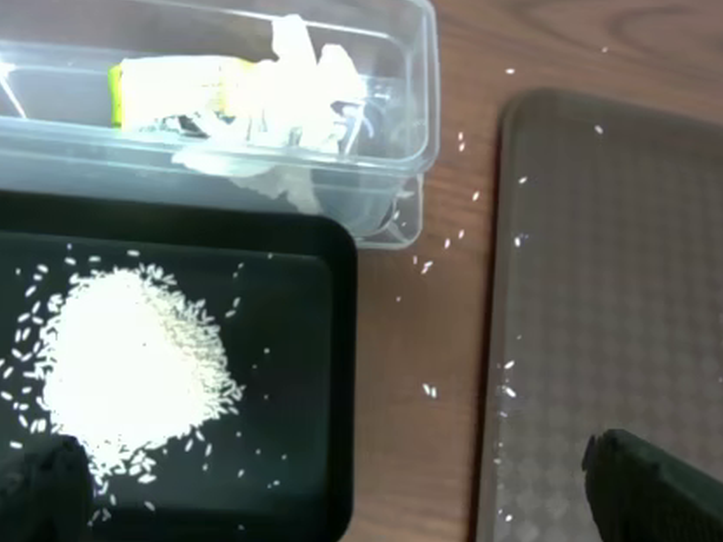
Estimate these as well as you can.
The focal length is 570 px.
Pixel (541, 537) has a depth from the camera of 33 centimetres.
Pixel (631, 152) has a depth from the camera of 45 centimetres.
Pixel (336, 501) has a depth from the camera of 31 centimetres.
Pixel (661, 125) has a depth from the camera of 46 centimetres.
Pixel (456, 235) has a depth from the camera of 40 centimetres.
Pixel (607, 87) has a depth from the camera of 47 centimetres.
